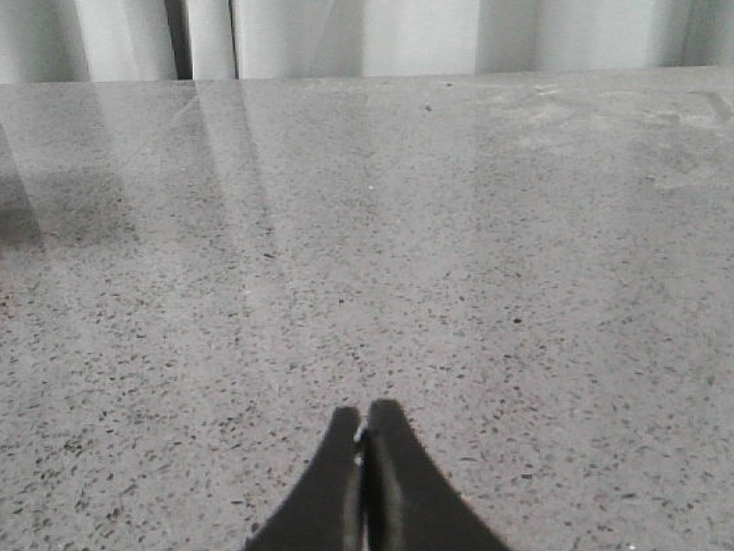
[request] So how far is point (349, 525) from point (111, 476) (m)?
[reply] around 0.149 m
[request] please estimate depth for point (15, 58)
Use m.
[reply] around 0.647 m
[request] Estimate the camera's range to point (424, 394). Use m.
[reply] around 0.228 m
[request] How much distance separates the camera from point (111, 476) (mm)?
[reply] around 201 mm
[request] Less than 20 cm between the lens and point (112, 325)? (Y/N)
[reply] N
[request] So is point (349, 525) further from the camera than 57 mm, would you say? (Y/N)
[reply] Y
